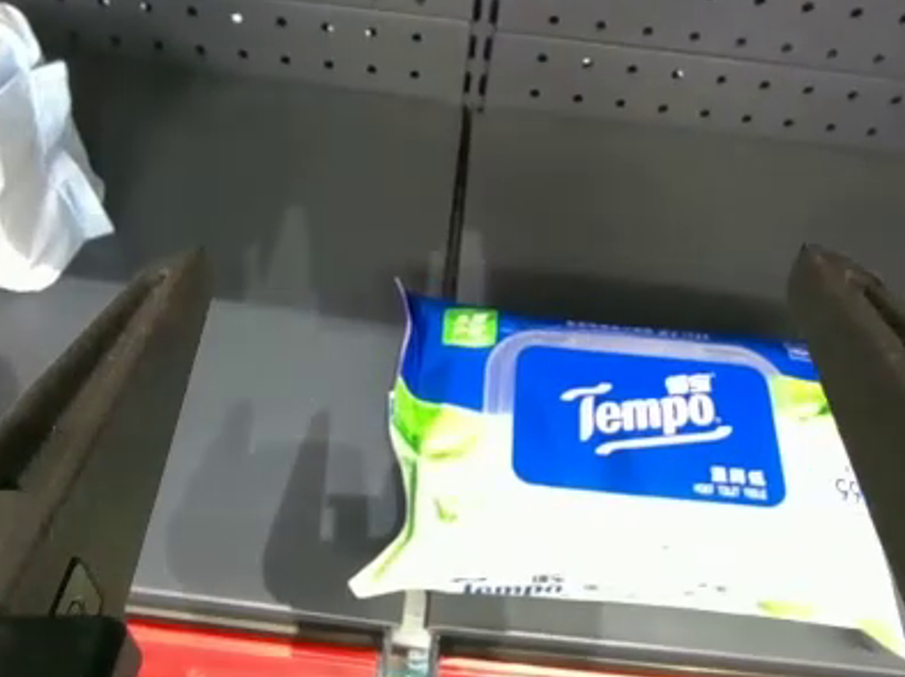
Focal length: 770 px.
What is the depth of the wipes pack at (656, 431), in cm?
29.2
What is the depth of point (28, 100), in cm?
29.8
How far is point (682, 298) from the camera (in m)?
0.39
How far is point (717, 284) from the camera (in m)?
0.39
